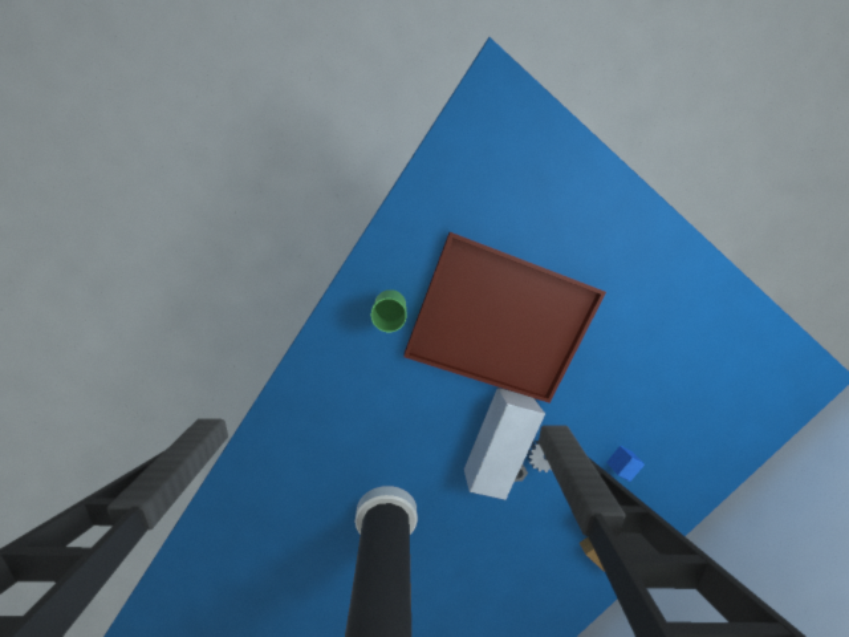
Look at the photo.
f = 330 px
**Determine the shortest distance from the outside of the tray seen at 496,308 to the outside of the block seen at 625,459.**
~5.7 inches

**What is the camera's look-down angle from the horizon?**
~74°

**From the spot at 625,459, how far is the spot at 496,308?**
~11.6 inches

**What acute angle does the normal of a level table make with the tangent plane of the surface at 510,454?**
~90°

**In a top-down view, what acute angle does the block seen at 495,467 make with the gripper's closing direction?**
~74°

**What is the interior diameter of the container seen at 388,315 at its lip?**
~1.4 inches

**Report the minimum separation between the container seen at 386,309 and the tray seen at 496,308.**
~0.7 inches

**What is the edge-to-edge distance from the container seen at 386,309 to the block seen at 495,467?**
~6.5 inches

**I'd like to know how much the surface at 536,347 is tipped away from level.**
~0°

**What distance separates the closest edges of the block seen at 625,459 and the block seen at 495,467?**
~6.0 inches

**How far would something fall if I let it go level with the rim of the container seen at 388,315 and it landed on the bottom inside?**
~1.6 inches

